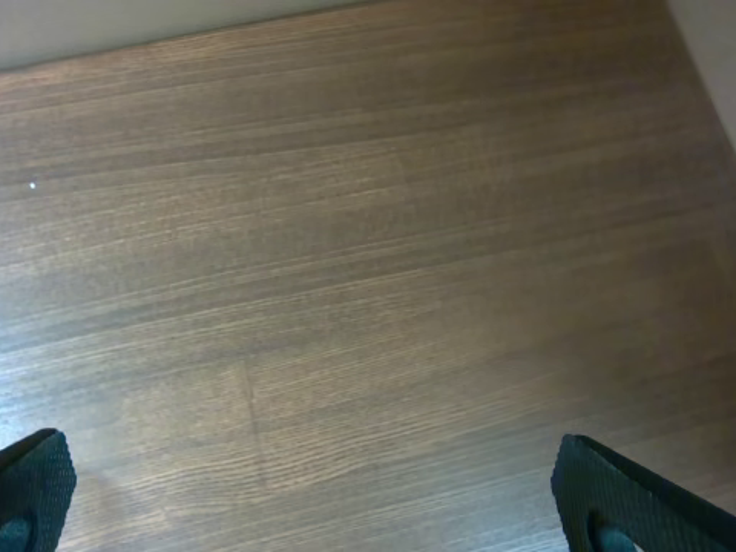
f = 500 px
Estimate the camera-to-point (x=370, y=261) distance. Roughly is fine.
~0.41 m
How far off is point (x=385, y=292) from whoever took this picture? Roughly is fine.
~0.41 m
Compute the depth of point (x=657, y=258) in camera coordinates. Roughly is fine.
~0.46 m
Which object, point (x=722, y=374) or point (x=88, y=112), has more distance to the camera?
Point (x=722, y=374)
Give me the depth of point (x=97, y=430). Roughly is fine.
~0.34 m
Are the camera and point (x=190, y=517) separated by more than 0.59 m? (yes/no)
No
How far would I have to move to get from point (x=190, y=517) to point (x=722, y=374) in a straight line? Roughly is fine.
~0.45 m
